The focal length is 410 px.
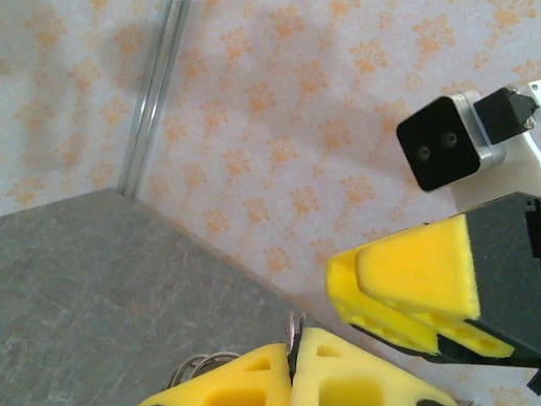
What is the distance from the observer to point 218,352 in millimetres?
548

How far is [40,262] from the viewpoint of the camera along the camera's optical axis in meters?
0.58

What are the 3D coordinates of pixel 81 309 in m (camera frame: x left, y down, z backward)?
(0.241, 0.135, -0.532)

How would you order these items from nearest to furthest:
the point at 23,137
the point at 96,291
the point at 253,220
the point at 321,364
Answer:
the point at 321,364 → the point at 96,291 → the point at 23,137 → the point at 253,220

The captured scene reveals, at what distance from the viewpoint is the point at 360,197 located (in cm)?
64.7

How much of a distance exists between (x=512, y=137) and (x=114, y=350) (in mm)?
477

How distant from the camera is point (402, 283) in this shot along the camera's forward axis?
135 mm

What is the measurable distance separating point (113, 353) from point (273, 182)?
360 millimetres

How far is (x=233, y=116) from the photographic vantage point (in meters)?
0.71

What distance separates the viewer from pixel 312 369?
75 millimetres

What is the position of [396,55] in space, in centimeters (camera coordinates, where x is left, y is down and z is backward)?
(-17.8, -20.9, -57.5)

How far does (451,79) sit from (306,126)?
0.736 feet

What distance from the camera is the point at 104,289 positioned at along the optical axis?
57.7cm

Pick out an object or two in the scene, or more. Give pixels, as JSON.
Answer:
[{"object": "thin metal keyring", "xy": [295, 325]}]

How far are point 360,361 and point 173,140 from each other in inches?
29.46

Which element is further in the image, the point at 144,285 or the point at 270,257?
the point at 270,257

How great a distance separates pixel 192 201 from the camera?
0.80 metres

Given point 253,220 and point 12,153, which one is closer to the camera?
point 12,153
